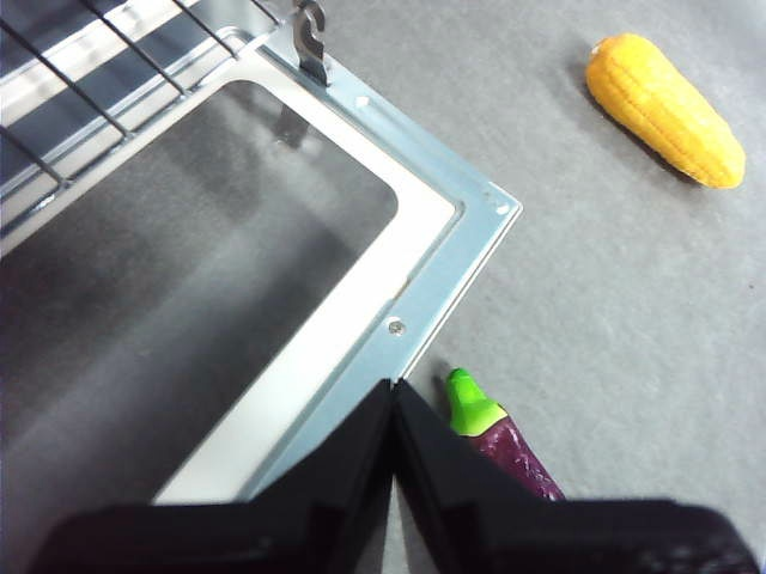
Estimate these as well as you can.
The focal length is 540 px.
- left-right and up-down from the gripper axis to the eggplant (inches; use signs: + is right and up): (1.6, -3.0)
- fingertip-to-yellow corn cob distance (inches): 12.5
- forward distance from fingertips along the gripper's axis to the eggplant (inches): 4.4
